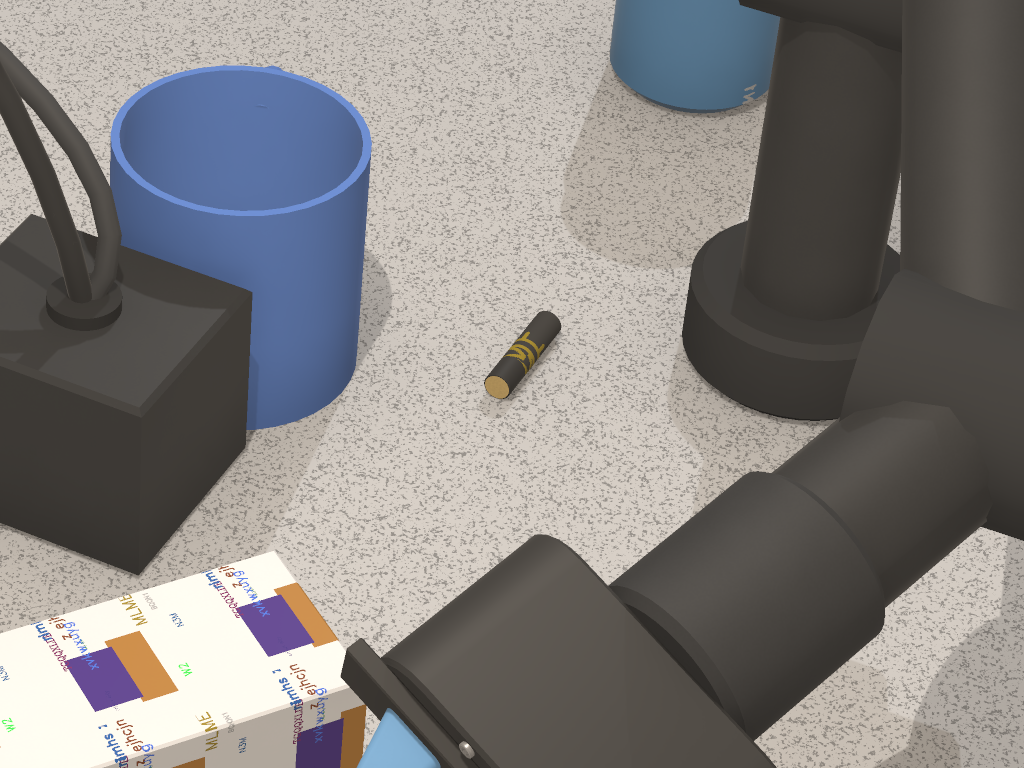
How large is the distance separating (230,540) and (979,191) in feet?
0.963

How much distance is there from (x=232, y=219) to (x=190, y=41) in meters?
0.261

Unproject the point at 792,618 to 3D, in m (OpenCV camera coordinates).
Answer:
(0.077, 0.064, 0.926)

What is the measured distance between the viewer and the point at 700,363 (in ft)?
4.003

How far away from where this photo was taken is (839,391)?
1.202 meters

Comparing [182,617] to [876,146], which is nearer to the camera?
[182,617]

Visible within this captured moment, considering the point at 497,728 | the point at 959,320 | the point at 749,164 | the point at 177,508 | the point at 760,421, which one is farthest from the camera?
the point at 749,164

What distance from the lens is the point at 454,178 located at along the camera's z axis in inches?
51.61

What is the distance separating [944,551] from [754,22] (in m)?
0.413

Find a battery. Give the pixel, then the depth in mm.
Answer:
(522, 355), 1213 mm

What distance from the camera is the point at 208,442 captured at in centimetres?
113.8

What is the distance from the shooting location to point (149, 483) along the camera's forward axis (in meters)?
1.100

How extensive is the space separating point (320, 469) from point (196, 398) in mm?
72

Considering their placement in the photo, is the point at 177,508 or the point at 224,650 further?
the point at 177,508

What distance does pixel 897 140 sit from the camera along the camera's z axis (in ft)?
3.819

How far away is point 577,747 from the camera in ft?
2.985

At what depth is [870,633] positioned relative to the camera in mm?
949

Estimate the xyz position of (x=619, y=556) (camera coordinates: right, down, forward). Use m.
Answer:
(0.037, 0.059, 1.148)
